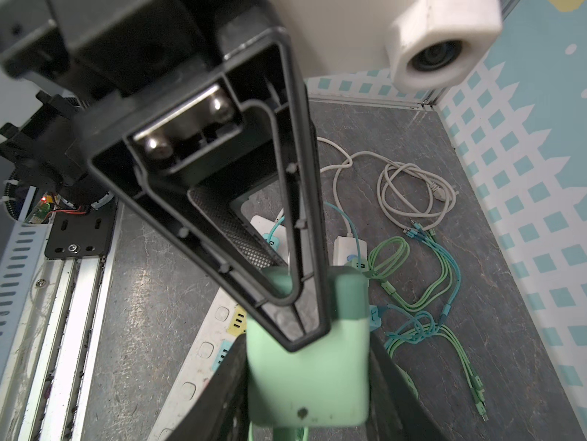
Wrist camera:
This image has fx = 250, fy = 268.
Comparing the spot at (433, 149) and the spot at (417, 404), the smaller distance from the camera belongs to the spot at (417, 404).
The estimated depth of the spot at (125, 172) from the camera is 73 millimetres.
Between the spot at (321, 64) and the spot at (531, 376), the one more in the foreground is the spot at (321, 64).
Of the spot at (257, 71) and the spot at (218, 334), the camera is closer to the spot at (257, 71).
